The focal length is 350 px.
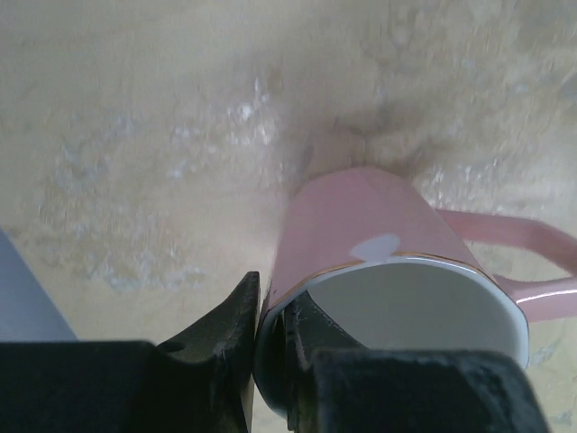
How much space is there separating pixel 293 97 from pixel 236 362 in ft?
0.50

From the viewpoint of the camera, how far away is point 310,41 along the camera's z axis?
6.87 inches

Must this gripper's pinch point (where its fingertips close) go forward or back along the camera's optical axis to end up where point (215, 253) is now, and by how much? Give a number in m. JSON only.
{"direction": "forward", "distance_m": 0.079}

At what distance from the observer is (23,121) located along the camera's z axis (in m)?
0.20

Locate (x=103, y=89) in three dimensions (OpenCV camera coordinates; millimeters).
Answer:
(-104, -71, 190)

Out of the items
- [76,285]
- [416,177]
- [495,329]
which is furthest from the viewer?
[76,285]

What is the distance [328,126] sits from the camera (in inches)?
7.50

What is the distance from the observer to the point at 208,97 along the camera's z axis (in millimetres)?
188

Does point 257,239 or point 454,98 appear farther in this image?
point 257,239

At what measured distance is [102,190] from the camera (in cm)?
21.4

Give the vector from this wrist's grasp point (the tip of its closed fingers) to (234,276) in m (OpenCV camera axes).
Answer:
(-0.030, 0.013, 0.085)

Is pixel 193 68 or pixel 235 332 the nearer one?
pixel 235 332

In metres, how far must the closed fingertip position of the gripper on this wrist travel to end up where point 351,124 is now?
0.10

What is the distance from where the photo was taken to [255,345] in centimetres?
9.1

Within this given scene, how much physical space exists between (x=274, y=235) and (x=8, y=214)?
17.4 centimetres

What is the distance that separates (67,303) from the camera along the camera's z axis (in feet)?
0.83

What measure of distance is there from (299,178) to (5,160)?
0.587ft

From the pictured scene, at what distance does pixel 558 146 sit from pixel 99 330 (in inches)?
12.68

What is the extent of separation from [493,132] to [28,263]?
0.31m

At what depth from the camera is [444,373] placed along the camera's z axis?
0.104 feet

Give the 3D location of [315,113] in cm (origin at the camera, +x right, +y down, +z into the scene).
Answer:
(1.2, -5.7, 18.8)

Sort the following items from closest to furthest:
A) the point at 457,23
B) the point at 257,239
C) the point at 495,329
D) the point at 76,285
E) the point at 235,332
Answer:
the point at 235,332
the point at 495,329
the point at 457,23
the point at 257,239
the point at 76,285

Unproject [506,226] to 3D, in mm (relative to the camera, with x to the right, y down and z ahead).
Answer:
(120, 4, 196)

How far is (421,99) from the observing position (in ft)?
0.60

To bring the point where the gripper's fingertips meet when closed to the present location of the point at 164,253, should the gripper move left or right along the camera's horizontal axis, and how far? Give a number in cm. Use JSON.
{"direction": "left", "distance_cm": 7.6}

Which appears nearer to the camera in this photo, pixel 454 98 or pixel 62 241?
pixel 454 98

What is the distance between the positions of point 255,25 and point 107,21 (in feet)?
0.25
